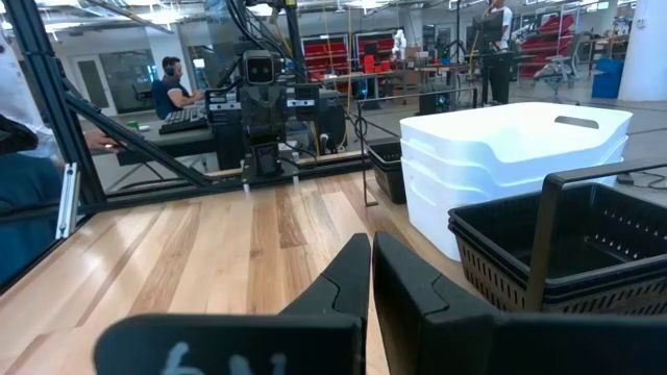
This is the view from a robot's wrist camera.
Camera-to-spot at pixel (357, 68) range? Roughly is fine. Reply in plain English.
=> Its depth is about 4.5 m.
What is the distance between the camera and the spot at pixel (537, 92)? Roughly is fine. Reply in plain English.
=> It's about 4.6 m away.
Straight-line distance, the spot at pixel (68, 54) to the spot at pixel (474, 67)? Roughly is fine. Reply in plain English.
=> Approximately 4.9 m.
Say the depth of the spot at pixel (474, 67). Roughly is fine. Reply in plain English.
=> 4.5 m or so.
